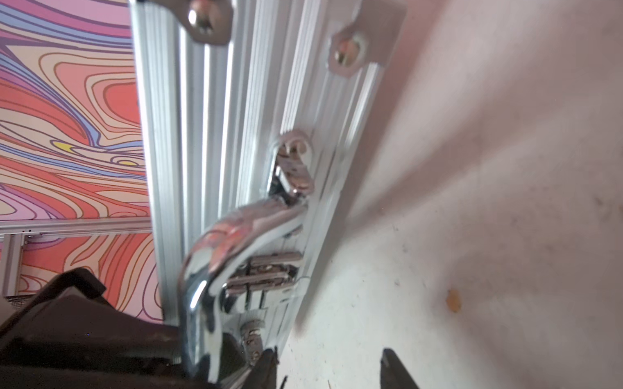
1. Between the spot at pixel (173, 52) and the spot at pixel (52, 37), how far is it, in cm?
about 49.7 centimetres
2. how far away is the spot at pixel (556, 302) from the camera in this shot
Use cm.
about 7.2 centimetres
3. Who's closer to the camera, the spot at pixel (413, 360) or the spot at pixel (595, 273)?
the spot at pixel (595, 273)
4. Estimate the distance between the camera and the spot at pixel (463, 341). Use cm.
about 9.5 centimetres
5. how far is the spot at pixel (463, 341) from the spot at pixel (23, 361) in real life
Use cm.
about 16.5 centimetres
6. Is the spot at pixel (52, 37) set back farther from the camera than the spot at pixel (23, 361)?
yes
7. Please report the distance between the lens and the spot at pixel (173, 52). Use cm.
about 7.2 centimetres
